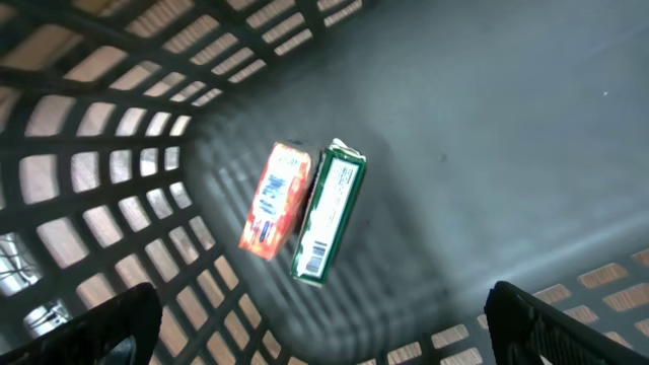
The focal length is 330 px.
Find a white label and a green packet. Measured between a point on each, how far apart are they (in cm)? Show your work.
White label: at (326, 216), depth ≈ 21.7 cm
Green packet: at (341, 170), depth ≈ 21.1 cm
Difference in the image plane ≈ 3.1 cm
Depth difference = 21.7 − 21.1 = 0.6 cm
Straight-line distance = √(difference in the image plane² + depth difference²) = √(3.1² + 0.6²) = 3.2 cm
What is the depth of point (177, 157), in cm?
24.3
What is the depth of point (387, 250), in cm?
25.5
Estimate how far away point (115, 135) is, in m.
0.18
